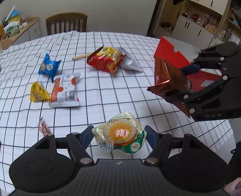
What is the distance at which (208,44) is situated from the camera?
54.00 inches

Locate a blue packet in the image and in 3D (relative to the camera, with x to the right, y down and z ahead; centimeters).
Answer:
(49, 67), at (-19.6, -9.3, 26.2)

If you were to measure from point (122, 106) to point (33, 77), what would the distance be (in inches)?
11.74

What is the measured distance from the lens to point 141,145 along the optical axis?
5.28 inches

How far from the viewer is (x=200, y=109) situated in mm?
105

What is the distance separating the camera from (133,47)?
481mm

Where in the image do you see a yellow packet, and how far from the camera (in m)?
(38, 93), 0.219 m

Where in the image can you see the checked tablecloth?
[105,93]

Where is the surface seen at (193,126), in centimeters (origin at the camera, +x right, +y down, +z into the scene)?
(22.0, 7.5, 27.4)

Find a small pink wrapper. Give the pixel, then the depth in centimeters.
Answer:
(43, 126), 19.4 centimeters

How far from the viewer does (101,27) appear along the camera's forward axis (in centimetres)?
107.7

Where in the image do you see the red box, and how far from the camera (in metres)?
(170,49), 0.346 metres

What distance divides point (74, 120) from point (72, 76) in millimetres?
115

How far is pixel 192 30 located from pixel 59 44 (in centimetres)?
241.1

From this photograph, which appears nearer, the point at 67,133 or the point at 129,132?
the point at 129,132

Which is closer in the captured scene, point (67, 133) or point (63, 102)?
point (67, 133)

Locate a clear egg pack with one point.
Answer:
(120, 133)

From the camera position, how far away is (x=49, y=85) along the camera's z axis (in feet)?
0.900

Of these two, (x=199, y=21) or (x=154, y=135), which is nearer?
(x=154, y=135)

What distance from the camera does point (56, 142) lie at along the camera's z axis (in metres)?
0.085

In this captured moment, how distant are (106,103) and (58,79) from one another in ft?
0.469

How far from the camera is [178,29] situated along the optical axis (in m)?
1.907

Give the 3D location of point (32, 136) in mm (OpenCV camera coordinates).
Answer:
(-193, 78, 185)
